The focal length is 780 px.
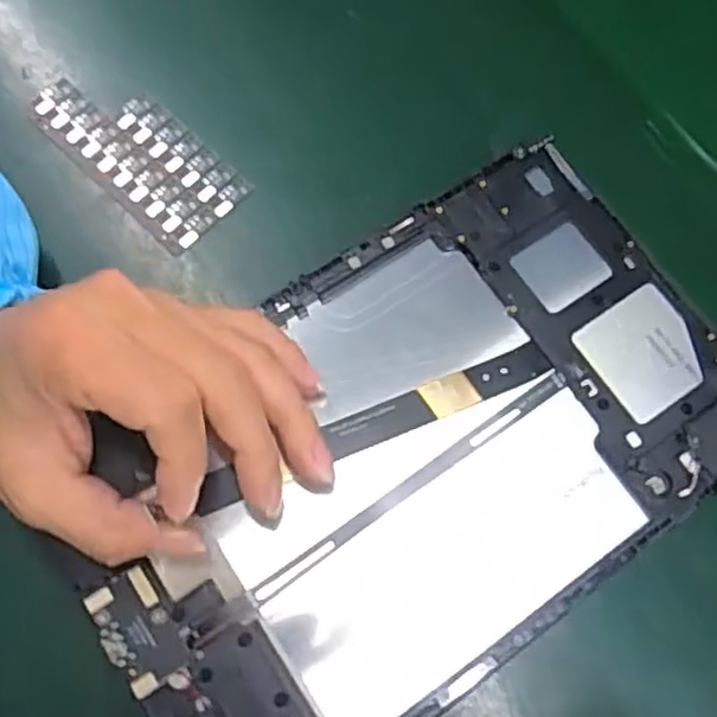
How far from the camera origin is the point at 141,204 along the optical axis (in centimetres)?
32.6

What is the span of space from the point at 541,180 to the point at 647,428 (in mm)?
104

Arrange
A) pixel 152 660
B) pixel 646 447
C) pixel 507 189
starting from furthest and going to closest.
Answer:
pixel 507 189
pixel 646 447
pixel 152 660

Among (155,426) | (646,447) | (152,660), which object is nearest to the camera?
(155,426)

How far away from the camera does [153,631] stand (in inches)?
9.97

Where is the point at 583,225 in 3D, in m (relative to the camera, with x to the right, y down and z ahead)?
(0.088, -0.052, 0.303)

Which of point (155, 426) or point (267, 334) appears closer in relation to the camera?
point (155, 426)

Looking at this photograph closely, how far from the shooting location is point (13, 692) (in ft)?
0.90

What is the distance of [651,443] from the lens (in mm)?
278

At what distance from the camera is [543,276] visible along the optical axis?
0.30 m

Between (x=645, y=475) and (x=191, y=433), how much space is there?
15.8 cm

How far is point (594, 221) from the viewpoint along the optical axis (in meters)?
0.30

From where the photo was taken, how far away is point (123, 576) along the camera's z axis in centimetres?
25.9

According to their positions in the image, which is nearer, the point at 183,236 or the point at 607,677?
the point at 607,677

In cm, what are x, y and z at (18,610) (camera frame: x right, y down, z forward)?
(-12.1, 9.0, 28.0)

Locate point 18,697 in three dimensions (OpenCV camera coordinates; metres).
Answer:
(-0.118, 0.117, 0.274)

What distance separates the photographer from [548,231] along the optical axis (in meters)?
0.30

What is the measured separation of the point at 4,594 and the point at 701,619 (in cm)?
25.2

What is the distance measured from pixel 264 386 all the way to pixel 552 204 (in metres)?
0.14

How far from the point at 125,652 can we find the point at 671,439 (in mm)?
199

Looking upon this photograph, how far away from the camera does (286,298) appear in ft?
0.95

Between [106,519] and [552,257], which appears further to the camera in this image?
[552,257]

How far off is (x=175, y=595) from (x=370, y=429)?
0.09 metres
